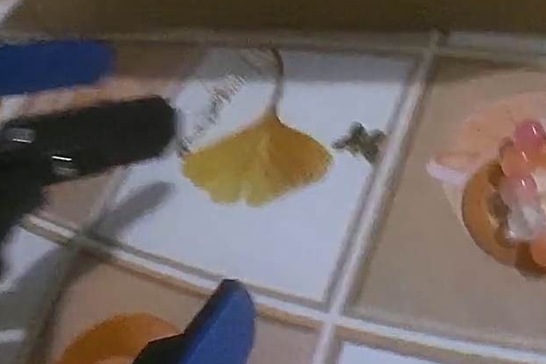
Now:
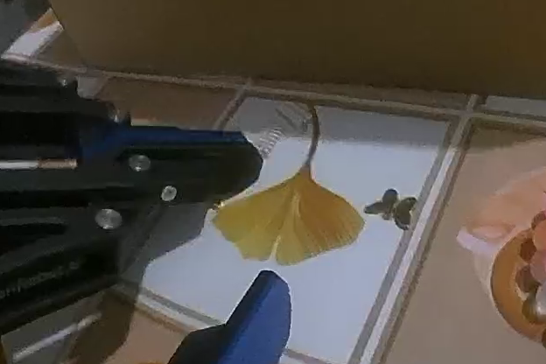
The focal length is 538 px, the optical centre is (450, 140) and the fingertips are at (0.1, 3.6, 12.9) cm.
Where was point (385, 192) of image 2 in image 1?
[352, 127]
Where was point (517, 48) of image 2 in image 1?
out of view
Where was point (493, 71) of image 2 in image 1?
[455, 7]
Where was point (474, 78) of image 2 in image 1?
[436, 16]
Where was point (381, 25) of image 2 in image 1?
out of view
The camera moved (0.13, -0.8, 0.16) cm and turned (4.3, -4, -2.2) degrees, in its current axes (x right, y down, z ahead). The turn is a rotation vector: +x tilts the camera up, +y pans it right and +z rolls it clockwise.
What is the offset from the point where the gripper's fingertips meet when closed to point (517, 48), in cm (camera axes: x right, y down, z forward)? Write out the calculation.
Match in image 1: out of view, so can't triangulate
Depth by eye ≈ 17.2 cm
Right of the camera = (x - centre x) × depth / focal length = (517 - 450) × 17.2 / 538 = 2.1 cm
Down from the camera = (y - centre y) × depth / focal length = (48 - 140) × 17.2 / 538 = -2.9 cm
Offset = (right, down, depth) - fingertips = (2.1, -2.9, 17.2) - (0.1, 3.6, 12.9) = (2.0, -6.5, 4.3) cm
Between the fingers? no
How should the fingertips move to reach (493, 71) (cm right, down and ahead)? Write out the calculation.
Match in image 1: (455, 7)
Lens distortion: too large to triangulate
Depth by eye ≈ 18.2 cm
Right of the camera = (x - centre x) × depth / focal length = (493 - 450) × 18.2 / 538 = 1.5 cm
Down from the camera = (y - centre y) × depth / focal length = (71 - 140) × 18.2 / 538 = -2.3 cm
Offset = (right, down, depth) - fingertips = (1.5, -2.3, 18.2) - (0.1, 3.6, 12.9) = (1.4, -5.9, 5.3) cm
Between the fingers? no
